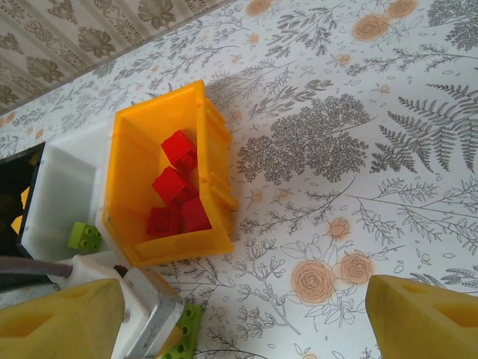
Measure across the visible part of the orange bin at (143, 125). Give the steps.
Actual size ≈ 18.1 cm
Opposite edges: (159, 96), (174, 259)
Size in the image = √((174 - 159)² + (259 - 96)²) = 164 px
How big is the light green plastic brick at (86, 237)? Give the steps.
Actual size ≈ 3.8 cm
Opposite edges: (71, 233), (101, 242)
Size in the image = √((101 - 71)² + (242 - 233)²) = 31 px
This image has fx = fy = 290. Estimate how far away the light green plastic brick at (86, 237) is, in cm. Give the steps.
Depth = focal length · actual size / size in the image = 290 · 3.8 / 31 = 35.5 cm
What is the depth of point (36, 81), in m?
0.631
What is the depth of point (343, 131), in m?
0.315
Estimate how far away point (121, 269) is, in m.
0.193
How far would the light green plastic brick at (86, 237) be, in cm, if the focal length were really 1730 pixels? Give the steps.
Depth = focal length · actual size / size in the image = 1730 · 3.8 / 31 = 212.1 cm
